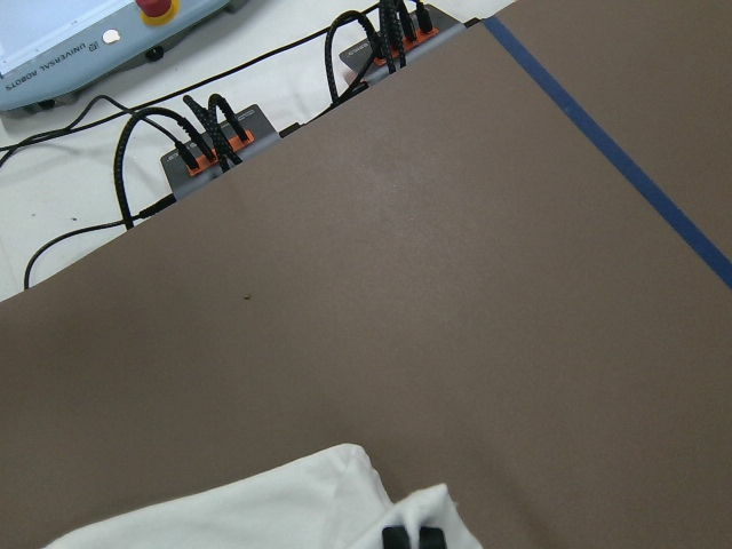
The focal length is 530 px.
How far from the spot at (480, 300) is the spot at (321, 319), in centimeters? Around 8.5 cm
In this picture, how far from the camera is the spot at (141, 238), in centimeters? Around 31.4 cm
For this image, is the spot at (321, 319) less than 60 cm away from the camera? Yep
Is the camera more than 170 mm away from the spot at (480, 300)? Yep
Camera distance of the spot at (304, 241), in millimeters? Around 300 mm
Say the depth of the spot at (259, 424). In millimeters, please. Around 268 mm
